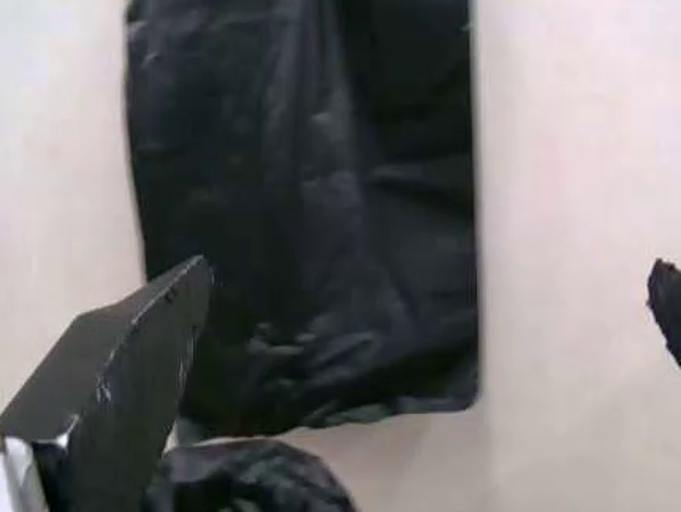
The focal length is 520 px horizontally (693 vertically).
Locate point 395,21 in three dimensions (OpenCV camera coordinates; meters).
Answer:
(0.041, -0.132, 0.385)

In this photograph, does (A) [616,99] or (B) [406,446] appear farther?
(B) [406,446]

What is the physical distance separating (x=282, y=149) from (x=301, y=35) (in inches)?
2.65

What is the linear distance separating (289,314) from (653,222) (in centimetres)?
31.6

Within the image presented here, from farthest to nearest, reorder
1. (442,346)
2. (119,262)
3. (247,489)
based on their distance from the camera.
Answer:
(119,262)
(442,346)
(247,489)

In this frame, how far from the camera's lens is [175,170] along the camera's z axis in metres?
0.444

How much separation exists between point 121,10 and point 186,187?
140 millimetres

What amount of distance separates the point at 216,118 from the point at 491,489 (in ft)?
1.273

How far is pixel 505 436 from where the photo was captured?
0.512m

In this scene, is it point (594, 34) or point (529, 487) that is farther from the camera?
point (529, 487)

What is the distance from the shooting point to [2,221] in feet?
1.836

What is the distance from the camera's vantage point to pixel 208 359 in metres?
0.457

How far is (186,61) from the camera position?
422 mm

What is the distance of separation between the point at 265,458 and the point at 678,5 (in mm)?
398

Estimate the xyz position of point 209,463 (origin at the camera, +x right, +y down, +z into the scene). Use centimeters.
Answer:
(-9.0, 10.7, 36.0)

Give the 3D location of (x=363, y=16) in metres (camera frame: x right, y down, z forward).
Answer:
(0.018, -0.135, 0.389)

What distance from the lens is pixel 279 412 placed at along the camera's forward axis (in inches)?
17.64

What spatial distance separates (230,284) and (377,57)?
18.6 cm

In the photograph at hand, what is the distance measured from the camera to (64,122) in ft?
1.681

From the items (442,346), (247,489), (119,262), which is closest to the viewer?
(247,489)

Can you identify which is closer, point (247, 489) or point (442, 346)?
point (247, 489)

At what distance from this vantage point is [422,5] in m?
0.379

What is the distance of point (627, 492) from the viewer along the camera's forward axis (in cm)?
49.8
